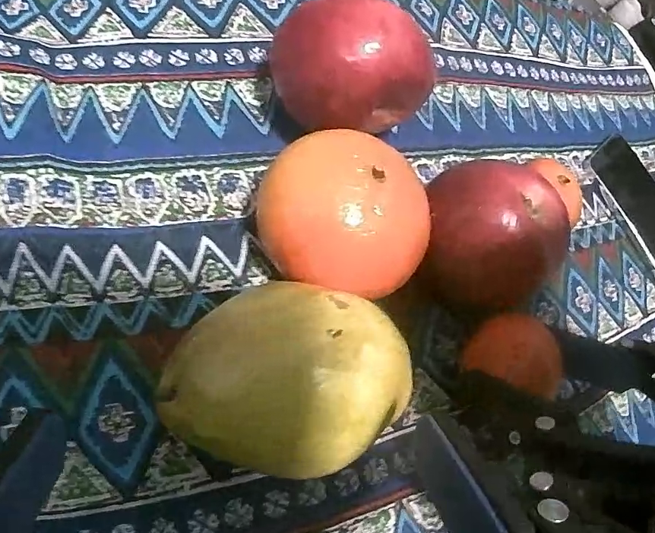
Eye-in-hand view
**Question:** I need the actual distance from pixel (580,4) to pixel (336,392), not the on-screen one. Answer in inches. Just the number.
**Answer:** 51.5

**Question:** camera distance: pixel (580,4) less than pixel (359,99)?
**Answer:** No.

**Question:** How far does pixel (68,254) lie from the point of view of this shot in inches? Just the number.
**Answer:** 5.9

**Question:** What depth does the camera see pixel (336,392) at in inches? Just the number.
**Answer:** 4.5

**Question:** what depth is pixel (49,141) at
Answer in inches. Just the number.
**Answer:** 6.3

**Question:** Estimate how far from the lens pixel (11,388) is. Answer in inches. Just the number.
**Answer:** 4.8

